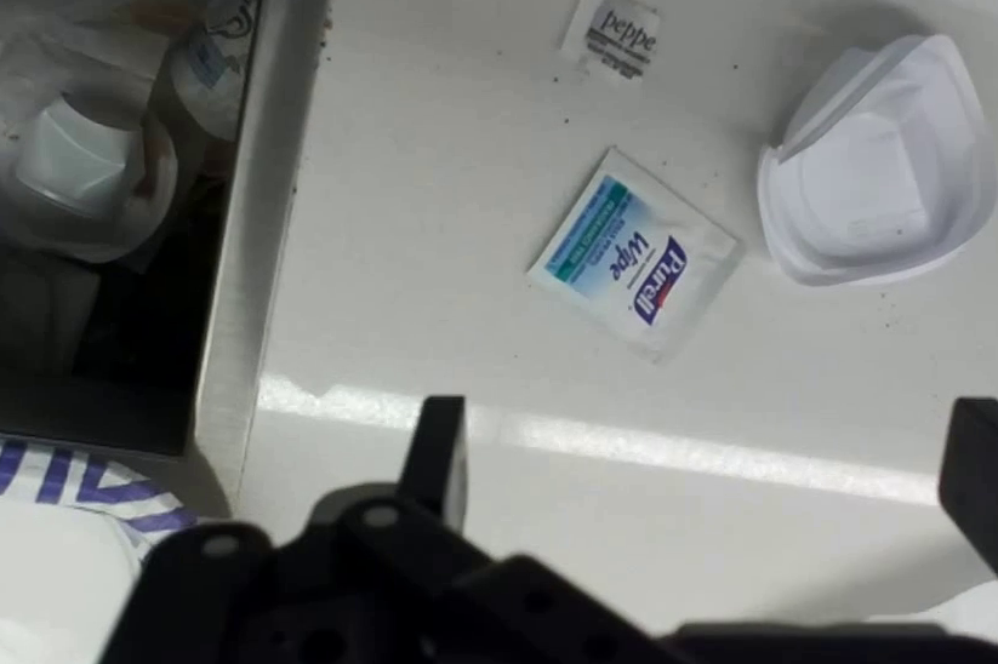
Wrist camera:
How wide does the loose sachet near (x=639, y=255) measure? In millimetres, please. About 61 mm.
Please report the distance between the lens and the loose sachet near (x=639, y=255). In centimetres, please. Around 30.2 cm.
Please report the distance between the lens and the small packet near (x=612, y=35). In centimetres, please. Approximately 28.6 cm.
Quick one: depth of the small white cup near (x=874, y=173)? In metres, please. Depth: 0.298 m.
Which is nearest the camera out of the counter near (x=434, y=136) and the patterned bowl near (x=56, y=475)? That would be the patterned bowl.
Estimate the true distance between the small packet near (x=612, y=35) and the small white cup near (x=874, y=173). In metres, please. Estimated: 0.099 m.
